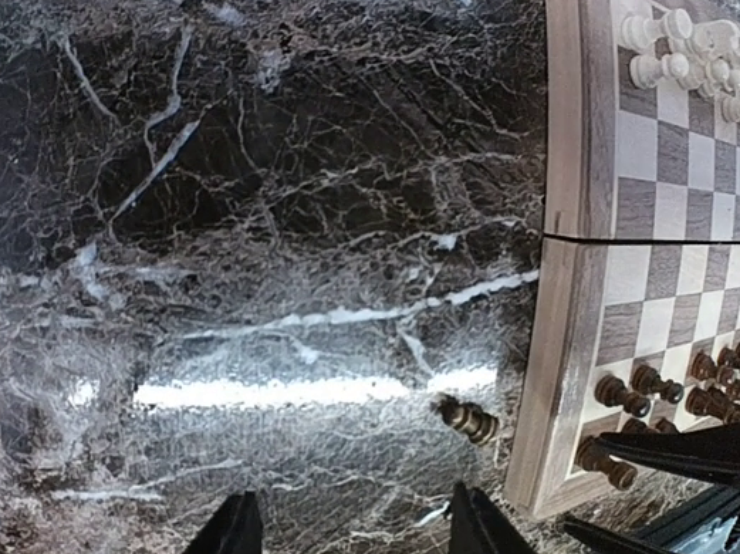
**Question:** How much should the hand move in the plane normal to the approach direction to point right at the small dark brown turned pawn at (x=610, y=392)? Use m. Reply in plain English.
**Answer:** The alignment correction needed for the small dark brown turned pawn at (x=610, y=392) in the end effector's frame is 0.121 m right and 0.053 m down.

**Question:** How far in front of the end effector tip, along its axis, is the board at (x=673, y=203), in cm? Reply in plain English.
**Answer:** The board at (x=673, y=203) lies ahead of the gripper tips, along the gripper axis, by 13.7 cm.

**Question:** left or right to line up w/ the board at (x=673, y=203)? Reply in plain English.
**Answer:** The board at (x=673, y=203) is positioned to the gripper's right.

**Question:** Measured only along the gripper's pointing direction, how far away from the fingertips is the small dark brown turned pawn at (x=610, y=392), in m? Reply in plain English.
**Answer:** The approach depth from the fingertips to the small dark brown turned pawn at (x=610, y=392) is about 0.095 m.

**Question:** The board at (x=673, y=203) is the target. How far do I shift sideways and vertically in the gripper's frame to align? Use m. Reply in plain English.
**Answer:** The alignment correction needed for the board at (x=673, y=203) in gripper coordinates is 0.162 m right and 0.027 m up.

